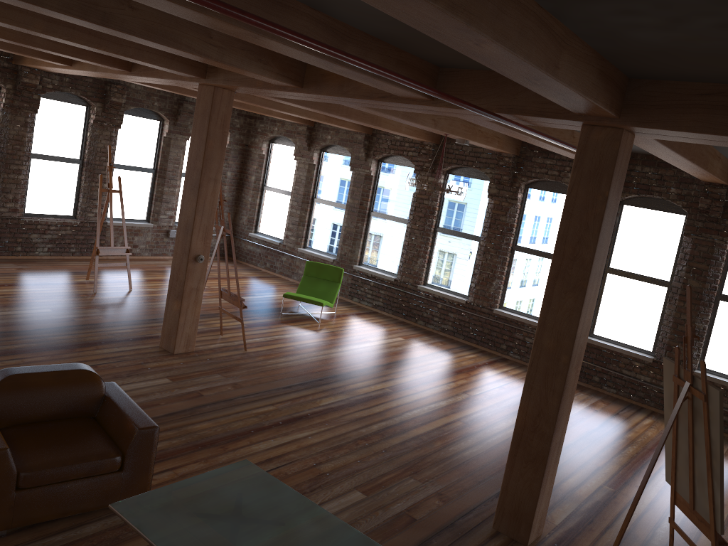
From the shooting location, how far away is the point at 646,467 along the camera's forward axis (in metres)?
6.54

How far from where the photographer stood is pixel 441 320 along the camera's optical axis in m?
10.6

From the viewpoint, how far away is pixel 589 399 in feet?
28.0

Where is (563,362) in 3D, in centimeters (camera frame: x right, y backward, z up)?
(142, -448, -85)

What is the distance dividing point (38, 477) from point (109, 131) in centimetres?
855

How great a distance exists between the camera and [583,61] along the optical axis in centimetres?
347

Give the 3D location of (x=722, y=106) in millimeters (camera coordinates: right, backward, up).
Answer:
(2159, -3791, 828)

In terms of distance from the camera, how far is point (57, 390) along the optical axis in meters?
4.32

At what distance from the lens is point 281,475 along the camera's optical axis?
5.00 metres

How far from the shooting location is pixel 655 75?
3910 millimetres

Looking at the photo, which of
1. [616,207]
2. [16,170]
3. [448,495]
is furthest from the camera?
[16,170]

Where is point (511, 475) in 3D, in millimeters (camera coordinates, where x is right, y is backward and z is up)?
(1101, -4702, -1727)

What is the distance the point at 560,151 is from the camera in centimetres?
759

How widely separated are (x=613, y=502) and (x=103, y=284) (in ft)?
25.4

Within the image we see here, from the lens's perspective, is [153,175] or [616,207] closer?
[616,207]

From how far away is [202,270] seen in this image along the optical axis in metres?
7.32

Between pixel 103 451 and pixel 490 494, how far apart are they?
10.3 feet

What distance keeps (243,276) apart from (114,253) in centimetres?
326

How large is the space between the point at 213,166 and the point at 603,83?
458cm

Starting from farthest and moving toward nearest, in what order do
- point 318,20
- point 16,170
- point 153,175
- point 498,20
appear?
point 153,175
point 16,170
point 318,20
point 498,20

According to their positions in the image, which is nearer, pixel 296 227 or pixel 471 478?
pixel 471 478

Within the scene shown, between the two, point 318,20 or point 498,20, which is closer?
point 498,20

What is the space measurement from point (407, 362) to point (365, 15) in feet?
18.8
